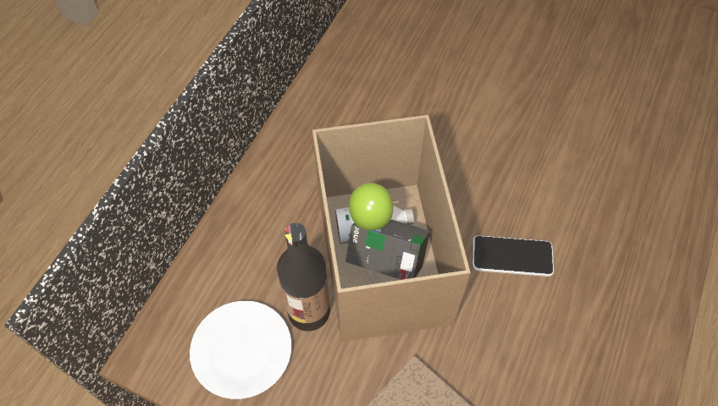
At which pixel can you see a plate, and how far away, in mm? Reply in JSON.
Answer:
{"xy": [240, 349], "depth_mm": 1187}

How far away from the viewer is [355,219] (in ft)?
3.783

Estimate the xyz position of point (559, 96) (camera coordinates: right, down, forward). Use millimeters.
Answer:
(430, -228, 1474)

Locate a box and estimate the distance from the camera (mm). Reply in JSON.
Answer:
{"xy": [389, 249], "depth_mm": 1183}

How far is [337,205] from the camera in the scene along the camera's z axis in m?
1.335

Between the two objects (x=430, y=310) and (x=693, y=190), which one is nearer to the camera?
(x=430, y=310)

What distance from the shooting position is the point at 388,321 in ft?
3.764

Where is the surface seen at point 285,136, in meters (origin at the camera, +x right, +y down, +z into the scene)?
(-0.152, -0.138, 1.421)

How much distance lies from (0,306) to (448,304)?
68.33 inches

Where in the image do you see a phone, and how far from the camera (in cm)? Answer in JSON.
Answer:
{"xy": [512, 255], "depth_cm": 127.3}

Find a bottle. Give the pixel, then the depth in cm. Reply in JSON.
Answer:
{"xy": [303, 281], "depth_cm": 103.8}

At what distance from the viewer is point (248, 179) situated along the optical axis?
53.85 inches

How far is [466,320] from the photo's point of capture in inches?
47.93

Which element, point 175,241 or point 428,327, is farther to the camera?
point 175,241

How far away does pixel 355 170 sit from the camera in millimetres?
1277

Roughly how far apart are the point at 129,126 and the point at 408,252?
5.801 feet

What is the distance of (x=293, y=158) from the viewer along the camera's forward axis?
4.572 feet

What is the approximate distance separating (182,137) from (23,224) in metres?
1.324

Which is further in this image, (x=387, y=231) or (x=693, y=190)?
(x=693, y=190)

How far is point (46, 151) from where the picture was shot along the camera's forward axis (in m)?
2.552

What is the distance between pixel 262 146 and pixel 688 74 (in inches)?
37.02
